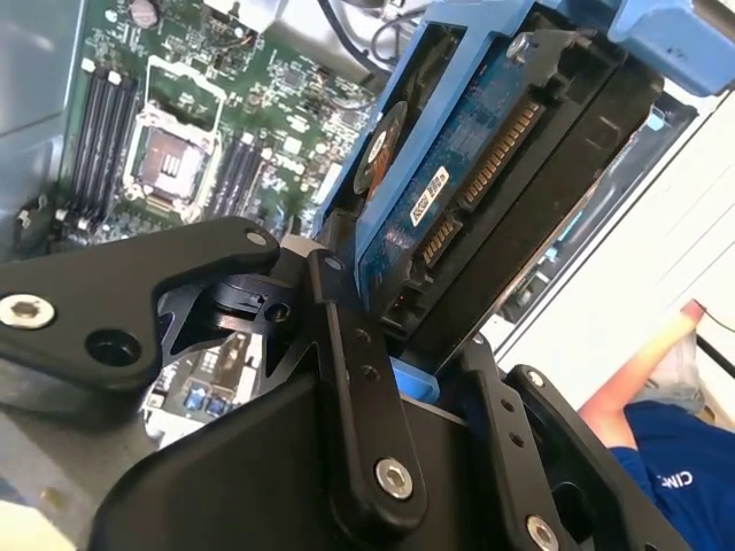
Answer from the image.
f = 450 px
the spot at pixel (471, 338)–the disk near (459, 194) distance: 0.03m
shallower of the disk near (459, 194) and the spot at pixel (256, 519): The spot at pixel (256, 519)
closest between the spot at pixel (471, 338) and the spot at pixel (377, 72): The spot at pixel (471, 338)
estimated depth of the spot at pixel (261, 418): 0.07m
